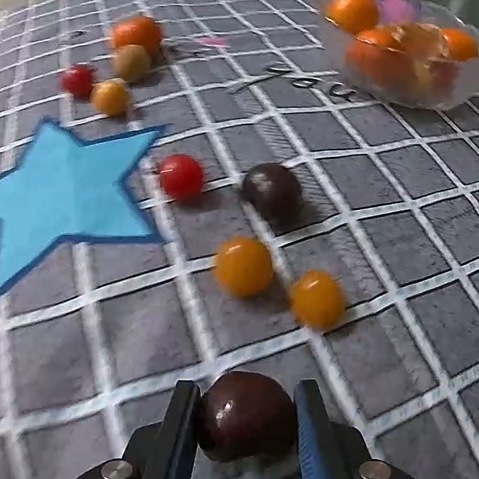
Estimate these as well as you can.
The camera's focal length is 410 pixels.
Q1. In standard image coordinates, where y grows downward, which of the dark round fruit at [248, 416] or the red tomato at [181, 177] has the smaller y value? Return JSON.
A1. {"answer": "the red tomato"}

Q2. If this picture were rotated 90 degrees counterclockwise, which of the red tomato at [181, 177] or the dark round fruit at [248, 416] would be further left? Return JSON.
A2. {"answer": "the red tomato"}

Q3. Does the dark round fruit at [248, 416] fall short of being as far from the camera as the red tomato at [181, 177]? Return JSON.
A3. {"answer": "yes"}

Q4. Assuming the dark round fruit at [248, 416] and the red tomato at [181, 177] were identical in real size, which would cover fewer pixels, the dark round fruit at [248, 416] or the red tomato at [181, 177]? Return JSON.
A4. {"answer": "the red tomato"}

